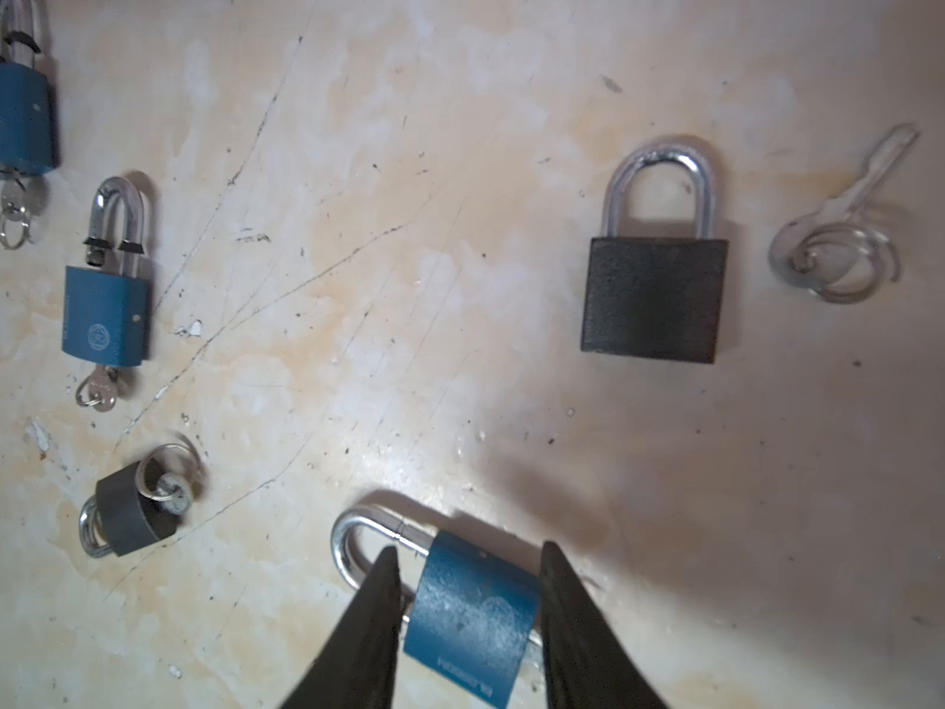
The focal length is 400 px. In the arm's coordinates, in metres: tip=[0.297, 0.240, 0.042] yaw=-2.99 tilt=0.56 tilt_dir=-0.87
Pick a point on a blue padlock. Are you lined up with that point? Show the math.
Blue padlock: at (471, 619)
Spot straight below the gripper: (492, 518)
Offset right in the picture ≈ -0.004 m
Offset up in the picture ≈ -0.024 m
Picture right, in the arm's axes = (cos(yaw), sin(yaw)) = (cos(-2.99), sin(-2.99)) = (-0.989, -0.151)
Picture up, in the arm's axes = (-sin(yaw), cos(yaw)) = (0.151, -0.989)
Move = offset right × picture right + offset up × picture up = -0.004 × (-0.989, -0.151) + (-0.024) × (0.151, -0.989) = (0.000, 0.024) m
New position = tip + move = (0.297, 0.240) + (0.000, 0.024) = (0.297, 0.264) m
Length of the move = √(0.000² + 0.024²) = 0.024 m
Lined up (within 0.02 m)? 0.024 ≥ 0.02, so no
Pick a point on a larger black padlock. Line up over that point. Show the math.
Larger black padlock: at (655, 294)
Spot straight below the gripper: (492, 518)
Offset right in the picture ≈ 0.045 m
Offset up in the picture ≈ 0.062 m
Picture right, in the arm's axes = (cos(yaw), sin(yaw)) = (cos(-2.99), sin(-2.99)) = (-0.989, -0.151)
Picture up, in the arm's axes = (-sin(yaw), cos(yaw)) = (0.151, -0.989)
Move = offset right × picture right + offset up × picture up = 0.045 × (-0.989, -0.151) + 0.062 × (0.151, -0.989) = (-0.035, -0.068) m
New position = tip + move = (0.297, 0.240) + (-0.035, -0.068) = (0.262, 0.172) m
Length of the move = √((-0.035)² + (-0.068)²) = 0.076 m
Lined up before the move (within 0.02 m)? 0.076 ≥ 0.02, so no
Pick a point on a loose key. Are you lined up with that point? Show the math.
Loose key: at (835, 246)
Spot straight below the gripper: (492, 518)
Offset right in the picture ≈ 0.085 m
Offset up in the picture ≈ 0.073 m
Picture right, in the arm's axes = (cos(yaw), sin(yaw)) = (cos(-2.99), sin(-2.99)) = (-0.989, -0.151)
Picture up, in the arm's axes = (-sin(yaw), cos(yaw)) = (0.151, -0.989)
Move = offset right × picture right + offset up × picture up = 0.085 × (-0.989, -0.151) + 0.073 × (0.151, -0.989) = (-0.073, -0.085) m
New position = tip + move = (0.297, 0.240) + (-0.073, -0.085) = (0.224, 0.155) m
Length of the move = √((-0.073)² + (-0.085)²) = 0.112 m
Lined up (within 0.02 m)? 0.112 ≥ 0.02, so no
